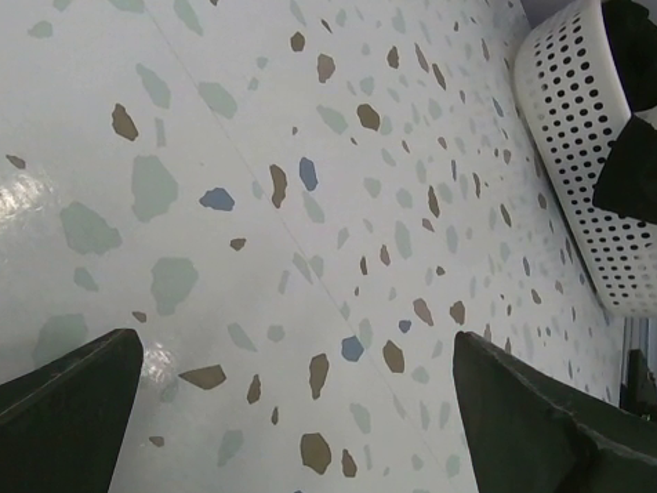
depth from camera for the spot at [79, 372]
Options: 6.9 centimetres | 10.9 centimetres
10.9 centimetres
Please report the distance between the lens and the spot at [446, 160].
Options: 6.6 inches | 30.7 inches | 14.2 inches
14.2 inches
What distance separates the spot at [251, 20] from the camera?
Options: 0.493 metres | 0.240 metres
0.240 metres
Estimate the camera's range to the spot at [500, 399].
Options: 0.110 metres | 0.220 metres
0.110 metres
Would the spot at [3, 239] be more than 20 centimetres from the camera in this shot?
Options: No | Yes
No
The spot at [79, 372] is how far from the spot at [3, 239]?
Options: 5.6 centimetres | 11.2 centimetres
5.6 centimetres
